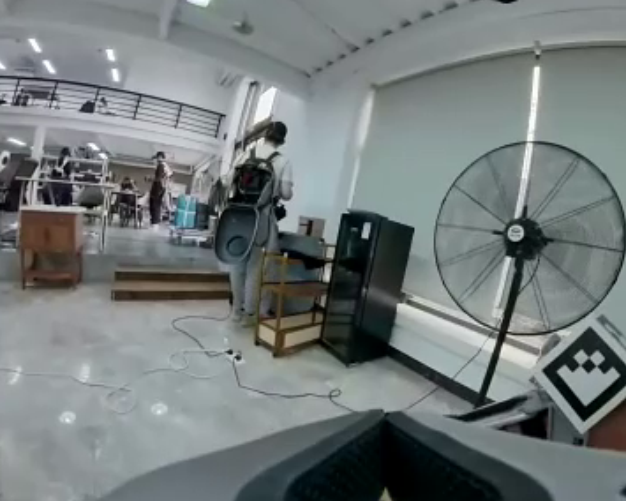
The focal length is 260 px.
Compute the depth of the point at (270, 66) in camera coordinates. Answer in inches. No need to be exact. 134 inches.
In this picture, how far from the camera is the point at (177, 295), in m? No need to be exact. 2.88 metres.
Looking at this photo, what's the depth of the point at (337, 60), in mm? 3102 millimetres.
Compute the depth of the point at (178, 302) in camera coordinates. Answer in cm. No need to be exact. 278 centimetres.
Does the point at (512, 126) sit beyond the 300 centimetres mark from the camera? No.
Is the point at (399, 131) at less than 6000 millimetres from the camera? Yes.
